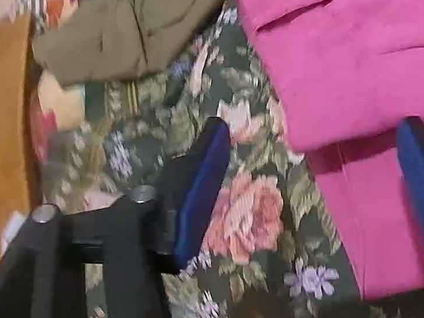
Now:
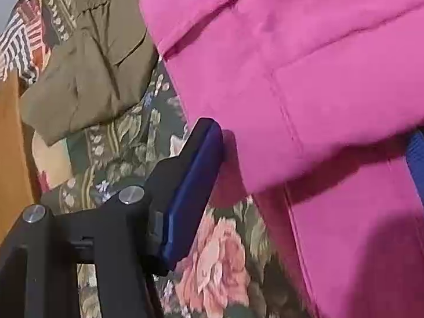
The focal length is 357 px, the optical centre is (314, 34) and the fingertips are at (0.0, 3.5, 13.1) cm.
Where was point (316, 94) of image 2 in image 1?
[387, 83]
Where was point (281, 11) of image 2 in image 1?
[363, 19]
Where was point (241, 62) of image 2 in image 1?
[329, 48]
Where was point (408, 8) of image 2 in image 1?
out of view
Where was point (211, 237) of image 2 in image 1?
[246, 191]
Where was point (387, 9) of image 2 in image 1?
out of view
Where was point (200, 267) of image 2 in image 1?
[229, 217]
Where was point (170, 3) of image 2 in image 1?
out of view
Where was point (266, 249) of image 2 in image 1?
[307, 202]
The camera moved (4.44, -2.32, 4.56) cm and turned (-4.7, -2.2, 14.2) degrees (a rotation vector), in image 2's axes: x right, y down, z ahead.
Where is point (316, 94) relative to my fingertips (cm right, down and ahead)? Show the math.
Same point in image 1: (387, 83)
Lens distortion: small
Without the rotation = (387, 83) rotated by (4.7, 2.2, -14.2) degrees = (407, 33)
Parallax in x = 407 − 316 = 91 px
Pixels from centre = 407 − 314 = 93 px
Depth = (focal length × move right − pixels from centre × move ahead) ÷ parallax = (357 × 4.44 − 93 × 4.56) ÷ 91 = (1585.08 − 424.08) ÷ 91 = 1161 ÷ 91 = 12.8 cm
Right of the camera = (x − centre x) × depth ÷ focal length = (316 − 314) × 12.8 ÷ 357 = 0.1 cm
Down from the camera = (y − centre y) × depth ÷ focal length = (94 − 34) × 12.8 ÷ 357 = 2.2 cm
From the fingertips = (right, down, depth) − fingertips = (0.1, 2.2, 12.8) − (0.0, 3.5, 13.1) = (0.1, -1.3, -0.3) cm
If I closed now, would that point be between the fingertips? maybe
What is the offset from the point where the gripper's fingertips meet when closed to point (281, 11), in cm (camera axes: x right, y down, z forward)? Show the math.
Same point in image 1: (363, 19)
Lens distortion: small
Without the rotation = (363, 19) rotated by (4.7, 2.2, -14.2) degrees = (368, -24)
Parallax in x = 368 − 281 = 87 px
Pixels from centre = 368 − 314 = 54 px
Depth = (focal length × move right − pixels from centre × move ahead) ÷ parallax = (357 × 4.44 − 54 × 4.56) ÷ 87 = (1585.08 − 246.24) ÷ 87 = 1338.84 ÷ 87 = 15.4 cm
Right of the camera = (x − centre x) × depth ÷ focal length = (281 − 314) × 15.4 ÷ 357 = -1.4 cm
Down from the camera = (y − centre y) × depth ÷ focal length = (11 − 34) × 15.4 ÷ 357 = -1.0 cm
From the fingertips = (right, down, depth) − fingertips = (-1.4, -1.0, 15.4) − (0.0, 3.5, 13.1) = (-1.4, -4.5, 2.3) cm
If I closed now, would that point be between the fingertips? no
